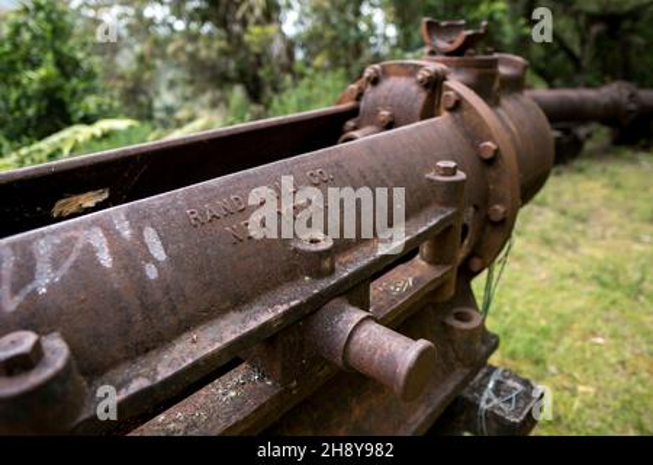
the protruding metal rod near (372, 349) distance to camera = 79.5 centimeters.
3D dist the protruding metal rod near (372, 349) to the circular end cap near (417, 369) = 6.0 centimeters.
far object the circular end cap near (417, 369) vs the point at (140, 154) = The point at (140, 154).
the point at (145, 172) observed depth = 109.4 centimeters.
